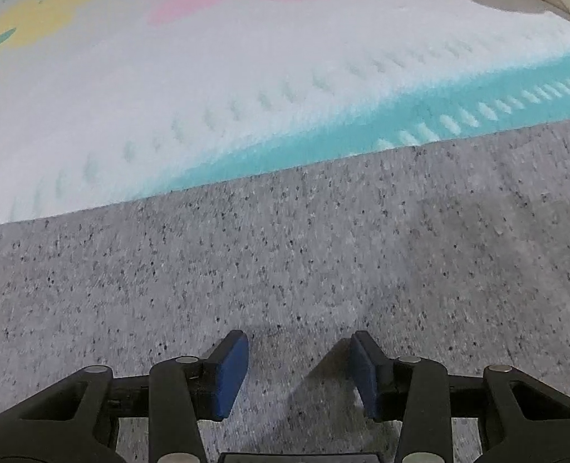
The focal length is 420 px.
Prompt: Of the two, the surface at x=212, y=113 and the surface at x=160, y=324, which is closest to the camera? Reply in plain English.
Response: In the comparison between the surface at x=212, y=113 and the surface at x=160, y=324, the closer to the camera is the surface at x=160, y=324.

Prompt: The surface at x=288, y=111 and the surface at x=537, y=11: how much farther off is the second one? Reply in plain English.
Response: From the viewpoint, the surface at x=537, y=11 is farther than the surface at x=288, y=111 by approximately 11.0 cm.

Prompt: I'm checking: the surface at x=80, y=238 further than 40 cm from the camera?
Response: nope

Prompt: Along the viewing direction, how far away is the surface at x=158, y=407? Reply in plain English.
Response: The camera is separated from the surface at x=158, y=407 by 8.0 cm.

Prompt: Estimate the distance from the camera to the surface at x=116, y=160. Reply in plain English.
Response: The distance between the lens and the surface at x=116, y=160 is 25.7 cm.

